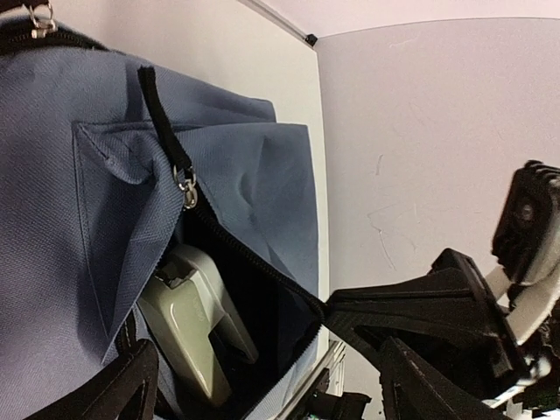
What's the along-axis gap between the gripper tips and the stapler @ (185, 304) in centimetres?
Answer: The stapler @ (185, 304): 3.6 cm.
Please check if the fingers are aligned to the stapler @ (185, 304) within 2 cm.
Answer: No.
